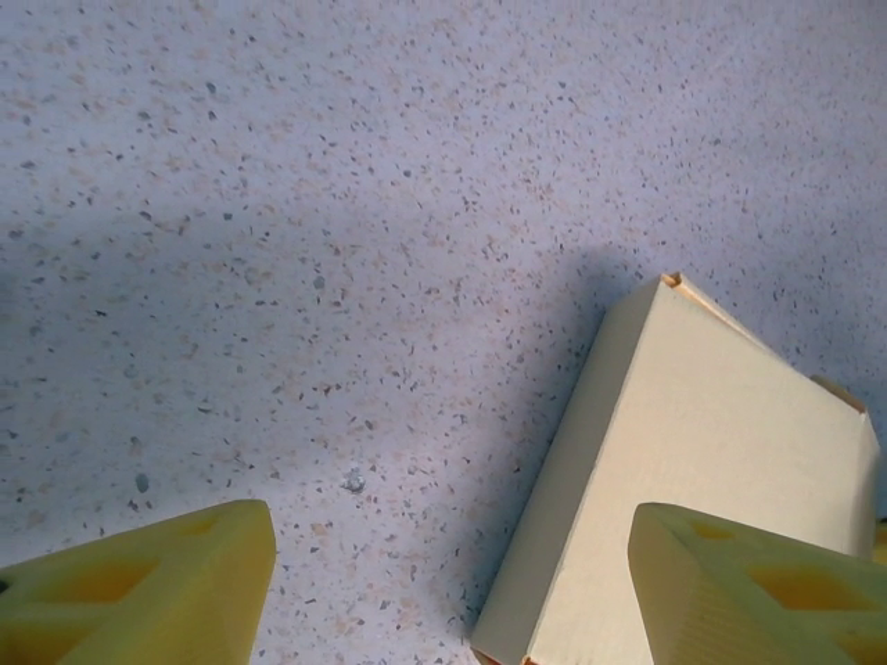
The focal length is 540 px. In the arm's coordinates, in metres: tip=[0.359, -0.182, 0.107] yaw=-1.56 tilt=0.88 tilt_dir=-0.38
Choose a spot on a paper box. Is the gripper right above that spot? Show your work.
Paper box: at (693, 457)
Spot straight below the gripper: (328, 521)
Offset right in the image: about 0.116 m
Offset up in the image: about 0.022 m
Image right, in the arm's axes = (cos(yaw), sin(yaw)) = (cos(-1.56), sin(-1.56)) = (0.011, -1.000)
Image up, in the arm's axes = (-sin(yaw), cos(yaw)) = (1.000, 0.011)
Move = offset right * image right + offset up * image up = 0.116 * (0.011, -1.000) + 0.022 * (1.000, 0.011) = (0.023, -0.116) m
Goal = tip + move = (0.359, -0.182) + (0.023, -0.116) = (0.382, -0.298) m
Length of the move = sqrt(0.023^2 + (-0.116)^2) = 0.118 m
Lined up (within 0.02 m)? 0.118 >= 0.02, so no
